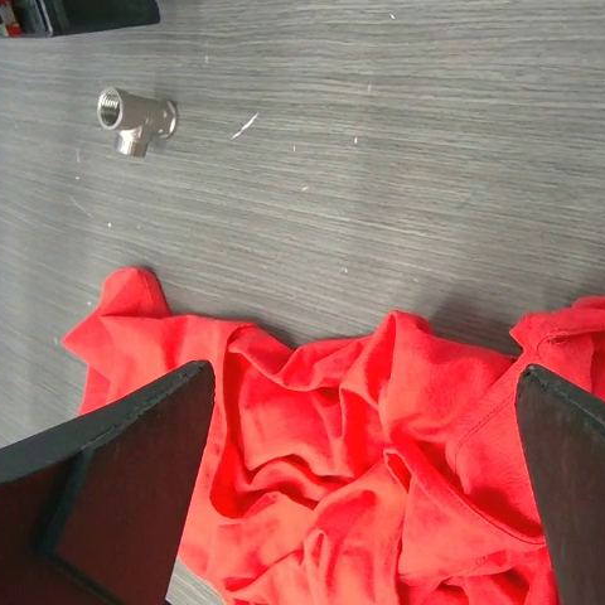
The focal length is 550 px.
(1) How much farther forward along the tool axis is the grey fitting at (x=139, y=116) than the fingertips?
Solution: Around 234 millimetres to go.
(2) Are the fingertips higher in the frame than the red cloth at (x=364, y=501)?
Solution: Yes.
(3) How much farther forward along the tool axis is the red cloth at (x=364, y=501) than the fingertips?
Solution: Around 22 millimetres to go.
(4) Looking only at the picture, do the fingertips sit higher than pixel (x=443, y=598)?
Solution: Yes.
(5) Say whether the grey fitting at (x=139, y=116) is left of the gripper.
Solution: Yes.
